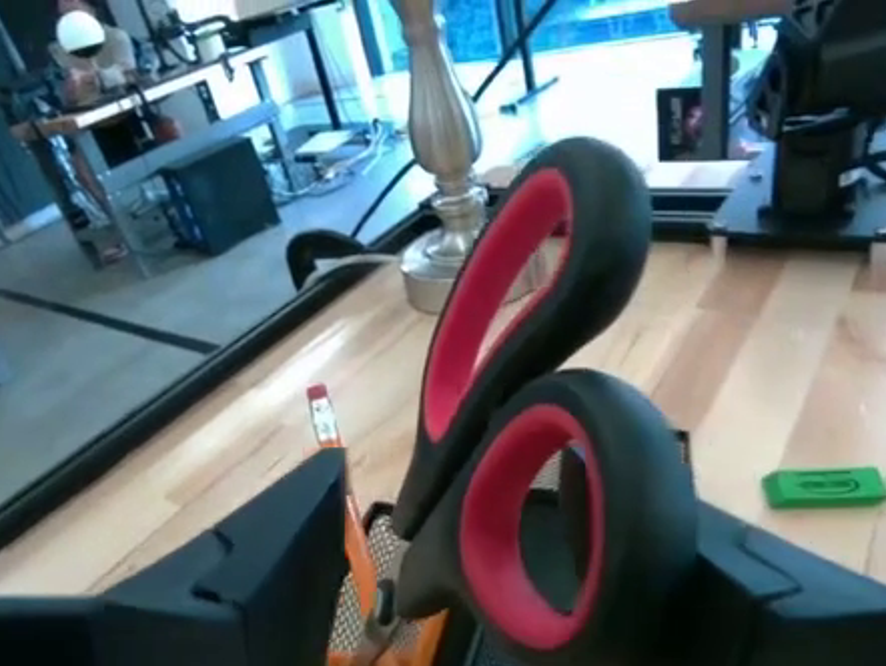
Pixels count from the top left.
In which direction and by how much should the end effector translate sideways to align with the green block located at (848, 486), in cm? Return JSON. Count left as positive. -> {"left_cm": -20.2}
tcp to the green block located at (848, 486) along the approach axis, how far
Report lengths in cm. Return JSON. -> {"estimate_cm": 16.9}
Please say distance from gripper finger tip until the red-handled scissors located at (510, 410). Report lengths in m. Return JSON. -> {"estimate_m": 0.028}
